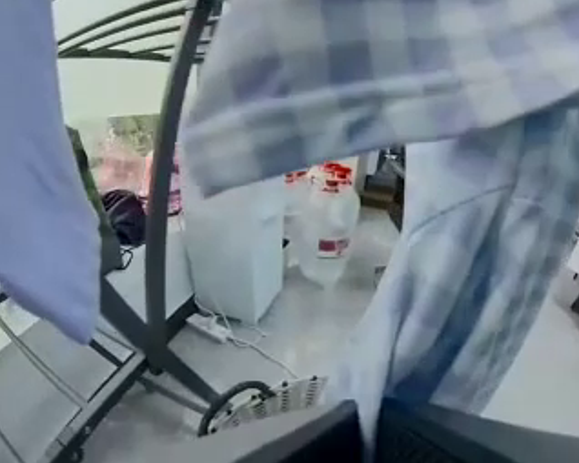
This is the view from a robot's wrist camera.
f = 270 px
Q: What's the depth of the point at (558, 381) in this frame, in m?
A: I'd say 0.688 m.
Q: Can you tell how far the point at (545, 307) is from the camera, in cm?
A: It's roughly 116.3 cm from the lens.
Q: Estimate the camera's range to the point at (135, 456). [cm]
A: 58.3 cm.
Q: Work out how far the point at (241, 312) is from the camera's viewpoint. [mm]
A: About 1079 mm from the camera.
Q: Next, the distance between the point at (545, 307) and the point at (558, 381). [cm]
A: approx 67.0 cm
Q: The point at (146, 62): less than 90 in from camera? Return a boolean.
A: true
